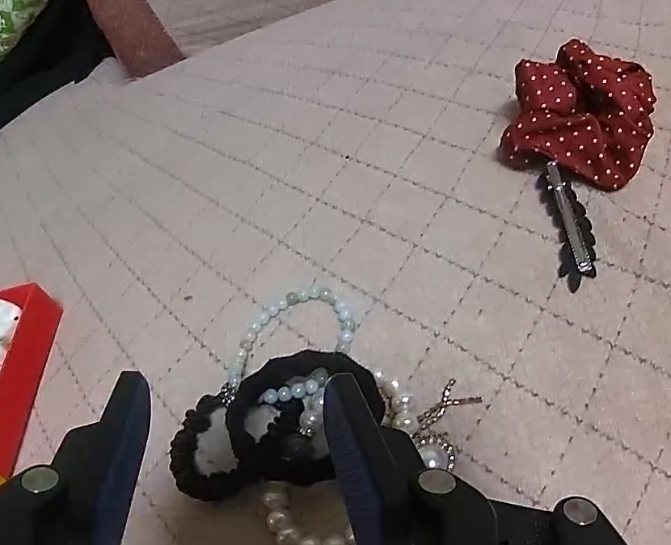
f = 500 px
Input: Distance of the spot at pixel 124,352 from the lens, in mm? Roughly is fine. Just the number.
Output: 254
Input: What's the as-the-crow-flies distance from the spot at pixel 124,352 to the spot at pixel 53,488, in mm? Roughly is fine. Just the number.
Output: 201
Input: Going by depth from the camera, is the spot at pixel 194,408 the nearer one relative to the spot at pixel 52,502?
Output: no
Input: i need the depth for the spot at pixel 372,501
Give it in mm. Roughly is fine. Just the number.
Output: 77
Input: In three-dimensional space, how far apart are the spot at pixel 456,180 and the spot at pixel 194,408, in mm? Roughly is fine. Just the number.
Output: 173
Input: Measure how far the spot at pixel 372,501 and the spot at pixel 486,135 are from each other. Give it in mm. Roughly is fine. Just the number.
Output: 234
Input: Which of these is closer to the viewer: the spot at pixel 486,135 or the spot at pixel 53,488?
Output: spot at pixel 53,488
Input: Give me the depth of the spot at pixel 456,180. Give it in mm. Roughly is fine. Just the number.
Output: 253
